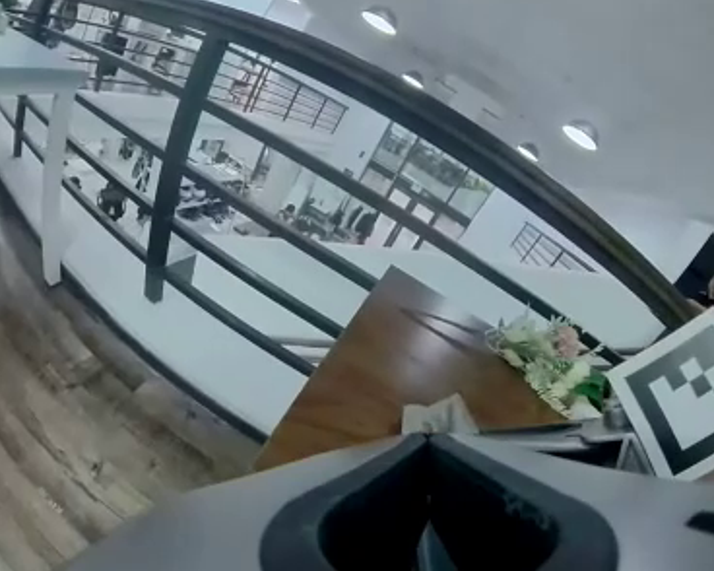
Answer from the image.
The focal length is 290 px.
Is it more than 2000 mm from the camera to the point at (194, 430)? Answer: No
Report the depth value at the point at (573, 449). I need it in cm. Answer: 11.1 cm
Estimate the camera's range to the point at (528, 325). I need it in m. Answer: 0.391 m
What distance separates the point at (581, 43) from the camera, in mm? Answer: 2100 mm
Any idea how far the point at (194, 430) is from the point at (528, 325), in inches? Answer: 35.5 in
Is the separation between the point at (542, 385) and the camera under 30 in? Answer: Yes
